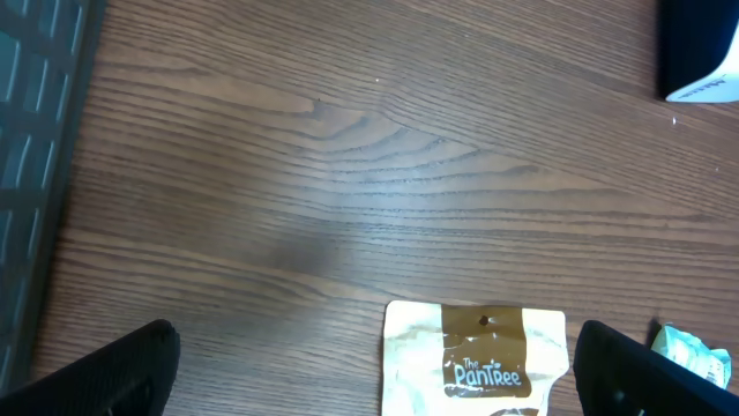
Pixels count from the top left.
Which one is farther, camera-wise: the spot at x=532, y=364 or the spot at x=144, y=128?
Answer:
The spot at x=532, y=364.
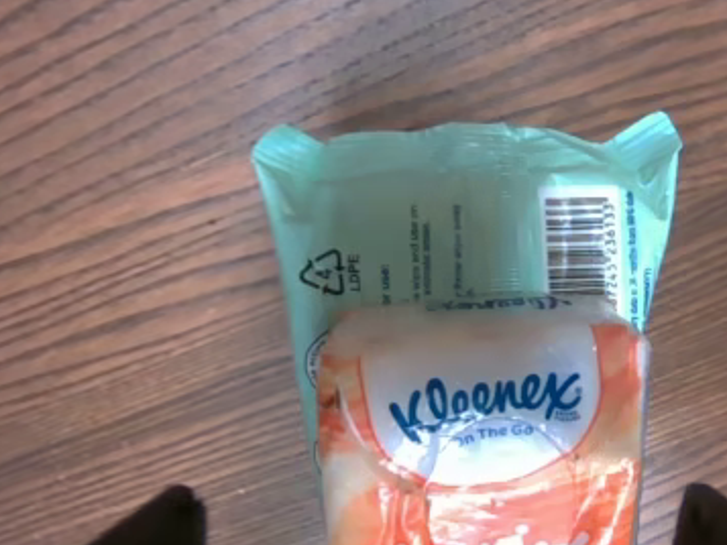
Which one is farther, camera-wise: the spot at x=247, y=458 or the spot at x=271, y=184?
Answer:
The spot at x=247, y=458.
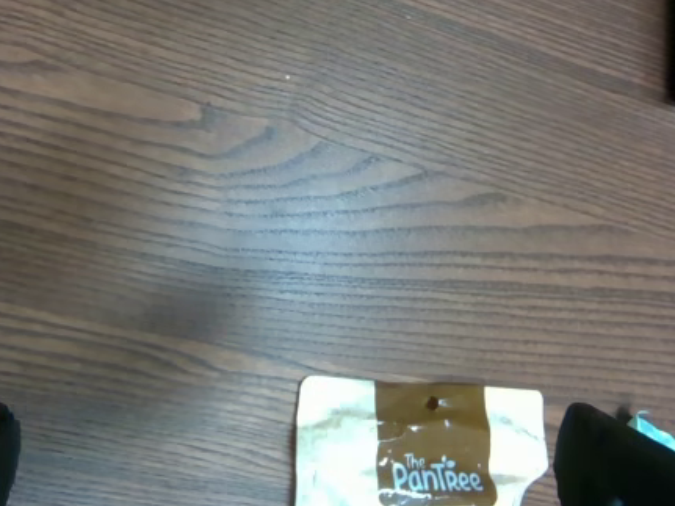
Which one is farther, camera-wise: the spot at x=8, y=397 or the spot at x=359, y=132?
Answer:
The spot at x=359, y=132.
